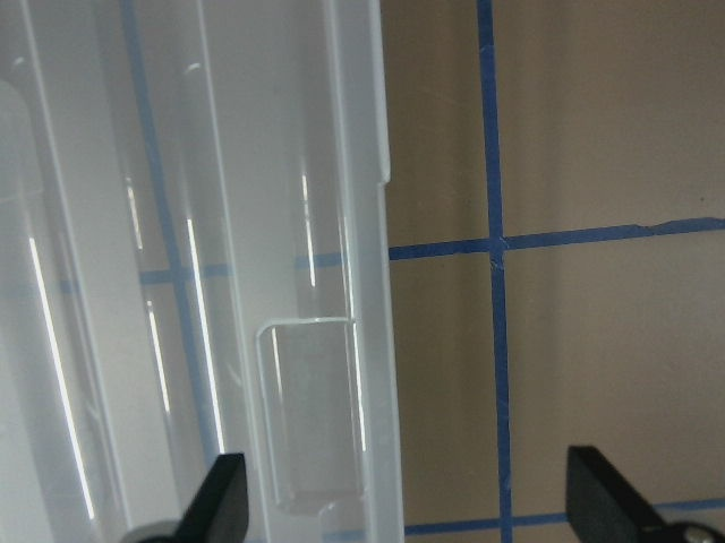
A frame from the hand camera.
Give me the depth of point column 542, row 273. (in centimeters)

39.5 centimeters.

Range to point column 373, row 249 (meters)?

0.189 meters.

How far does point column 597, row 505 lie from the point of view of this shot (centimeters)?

12.6 centimeters.

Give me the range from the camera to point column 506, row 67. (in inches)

14.2 inches.

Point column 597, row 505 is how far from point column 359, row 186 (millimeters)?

120 millimeters.

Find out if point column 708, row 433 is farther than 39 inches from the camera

No.

